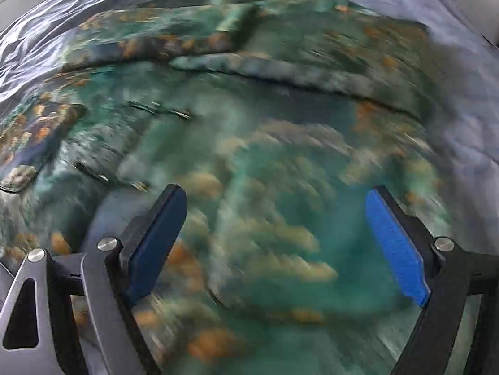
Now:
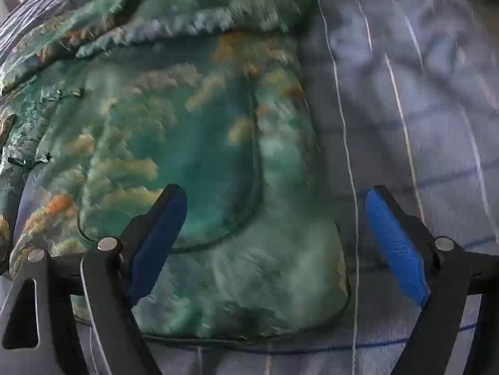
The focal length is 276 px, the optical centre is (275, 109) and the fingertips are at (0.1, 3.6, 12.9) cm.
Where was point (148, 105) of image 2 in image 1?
[297, 165]
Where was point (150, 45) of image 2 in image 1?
[271, 84]
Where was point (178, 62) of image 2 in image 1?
[318, 121]
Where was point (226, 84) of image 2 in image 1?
[381, 163]
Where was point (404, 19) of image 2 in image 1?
out of view
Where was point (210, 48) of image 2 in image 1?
[347, 113]
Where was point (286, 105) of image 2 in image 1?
[435, 197]
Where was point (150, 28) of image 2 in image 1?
[278, 69]
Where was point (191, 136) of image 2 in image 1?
[352, 212]
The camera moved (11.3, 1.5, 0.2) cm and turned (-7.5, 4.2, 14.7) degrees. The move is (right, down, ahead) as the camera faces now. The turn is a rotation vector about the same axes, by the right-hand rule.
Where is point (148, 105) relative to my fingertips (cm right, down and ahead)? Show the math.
Same point in image 1: (297, 165)
Lens distortion: too large to triangulate
Estimated depth: about 21.3 cm
Right of the camera: about -10.6 cm
Down from the camera: about -0.4 cm
Offset = (right, down, depth) - fingertips = (-10.6, -0.4, 21.3) - (0.1, 3.6, 12.9) = (-10.7, -4.0, 8.4) cm
Between the fingers? no
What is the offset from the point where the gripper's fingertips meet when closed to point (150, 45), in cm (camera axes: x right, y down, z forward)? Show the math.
Same point in image 1: (271, 84)
Lens distortion: too large to triangulate
Estimated depth: about 29.1 cm
Right of the camera: about -14.5 cm
Down from the camera: about -7.5 cm
Offset = (right, down, depth) - fingertips = (-14.5, -7.5, 29.1) - (0.1, 3.6, 12.9) = (-14.6, -11.1, 16.2) cm
Between the fingers? no
